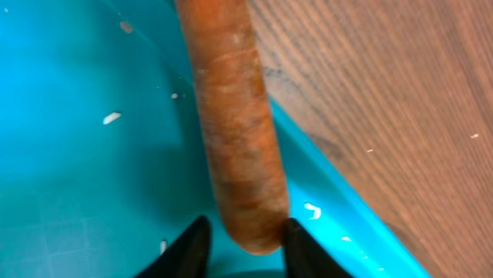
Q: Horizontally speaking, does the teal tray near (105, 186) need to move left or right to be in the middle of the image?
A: right
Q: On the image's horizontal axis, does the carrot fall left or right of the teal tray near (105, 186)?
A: right
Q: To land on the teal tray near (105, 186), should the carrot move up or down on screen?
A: down
